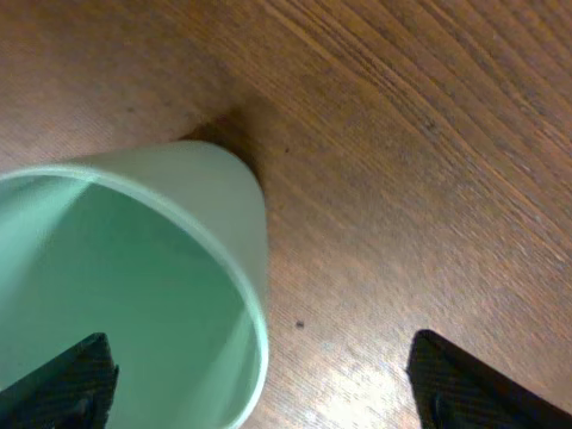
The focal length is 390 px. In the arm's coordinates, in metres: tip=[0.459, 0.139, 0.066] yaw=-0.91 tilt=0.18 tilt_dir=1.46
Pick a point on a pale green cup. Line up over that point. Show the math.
Pale green cup: pixel (110, 274)
Spot straight below the gripper: (285, 238)
Offset right in the image ~ -0.061 m
Offset up in the image ~ -0.004 m
Image right, in the arm's axes = (cos(yaw), sin(yaw)) = (cos(-0.91), sin(-0.91)) = (0.614, -0.790)
Image up, in the arm's axes = (-sin(yaw), cos(yaw)) = (0.790, 0.614)
Move = offset right * image right + offset up * image up = -0.061 * (0.614, -0.790) + (-0.004) * (0.790, 0.614) = (-0.041, 0.046) m
Target = tip + move = (0.459, 0.139) + (-0.041, 0.046) = (0.418, 0.185) m
Length of the move = sqrt((-0.041)**2 + 0.046**2) = 0.062 m
Already lined up (within 0.02 m)? 0.062 >= 0.02, so no
